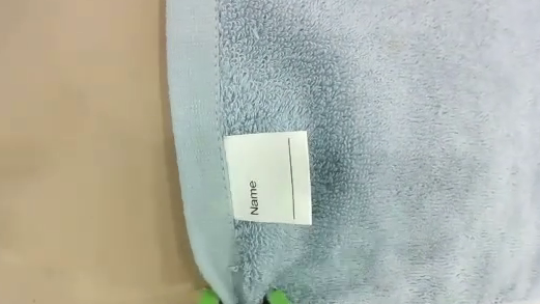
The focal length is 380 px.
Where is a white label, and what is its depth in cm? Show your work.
Pixel: (268, 163)
Edge pixels: (265, 133), (271, 222)
Apparent size = √((271 - 265)² + (222 - 133)²) = 89 px
Real size ≈ 3.3 cm
Distance from the camera = focal length · real size / apparent size = 380 · 3.3 / 89 = 14.1 cm
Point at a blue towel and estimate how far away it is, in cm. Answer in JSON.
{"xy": [421, 64], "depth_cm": 12.8}
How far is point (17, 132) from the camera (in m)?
0.131
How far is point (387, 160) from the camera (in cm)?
13.8
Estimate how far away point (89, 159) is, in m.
0.135
